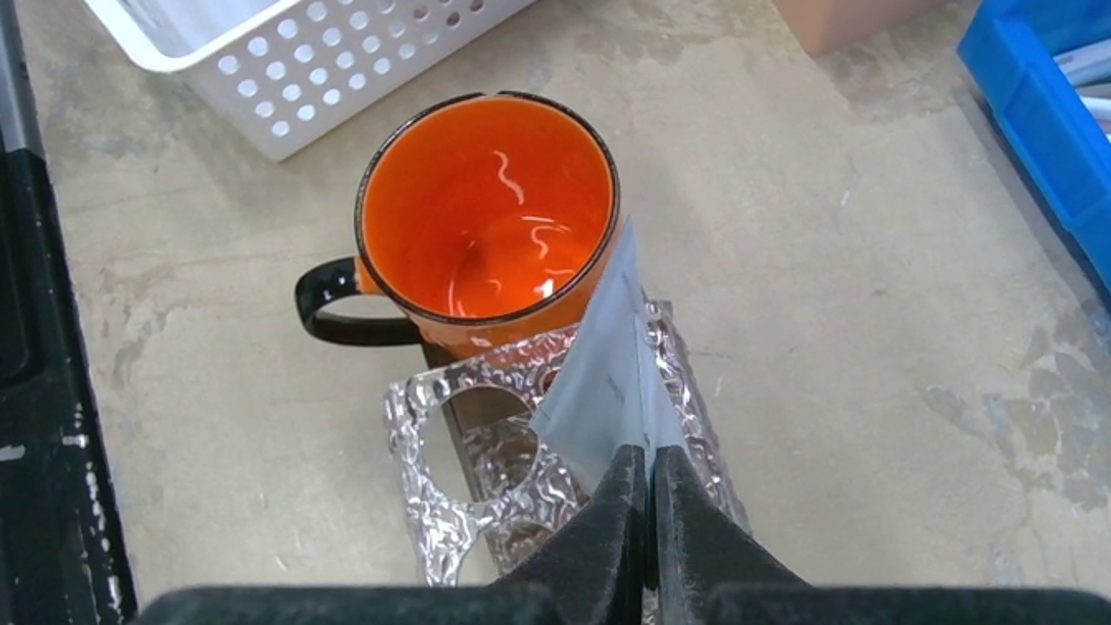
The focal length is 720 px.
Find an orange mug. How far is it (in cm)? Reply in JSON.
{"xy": [486, 215], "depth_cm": 30.8}
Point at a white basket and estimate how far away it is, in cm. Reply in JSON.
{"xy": [291, 47], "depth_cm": 31.8}
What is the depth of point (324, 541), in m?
0.32
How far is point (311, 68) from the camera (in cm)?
33.6
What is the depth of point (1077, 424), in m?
0.33
